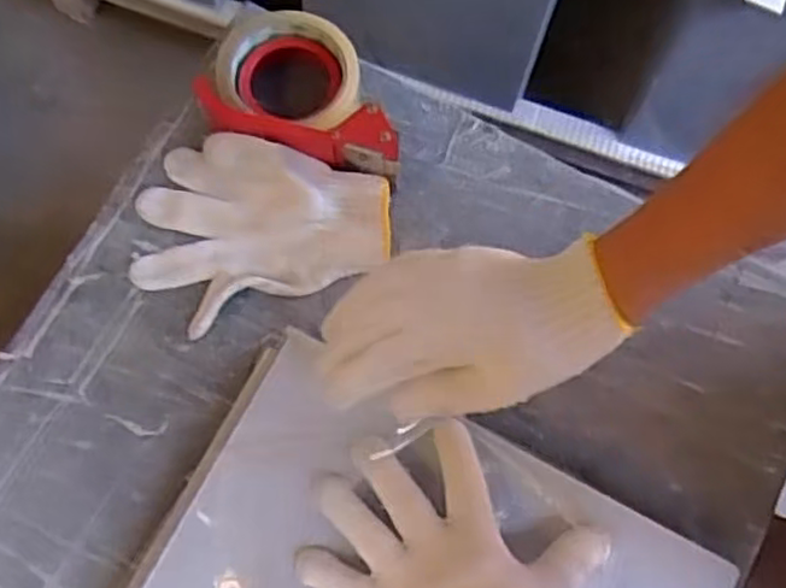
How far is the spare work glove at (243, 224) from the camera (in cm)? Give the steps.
Edge pixels: (131, 263), (385, 261)
Actual size ≈ 17.2 cm
Apparent size = sqrt((385 - 131)^2 + (263 - 261)^2) = 254 px
Focal length ≈ 810 px
Distance = focal length * actual size / apparent size = 810 * 17.2 / 254 = 54.9 cm
